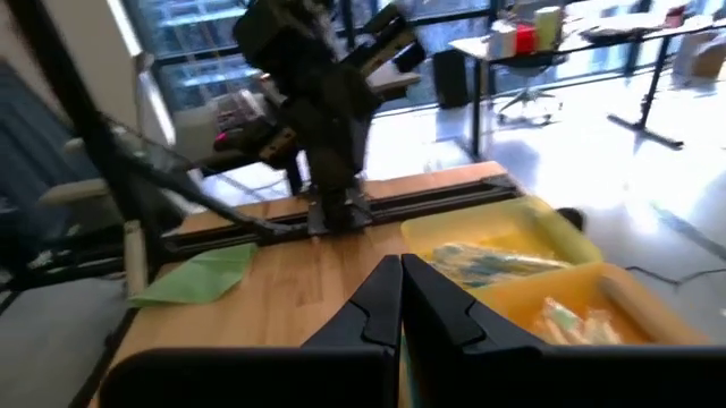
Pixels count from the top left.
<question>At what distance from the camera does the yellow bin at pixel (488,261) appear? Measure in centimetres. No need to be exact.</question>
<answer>roughly 59 centimetres</answer>
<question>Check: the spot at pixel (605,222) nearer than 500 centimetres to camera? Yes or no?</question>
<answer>yes</answer>
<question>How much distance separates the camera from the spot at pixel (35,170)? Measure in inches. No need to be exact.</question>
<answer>roughly 92 inches</answer>
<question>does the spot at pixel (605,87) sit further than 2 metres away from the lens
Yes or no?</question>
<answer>yes</answer>
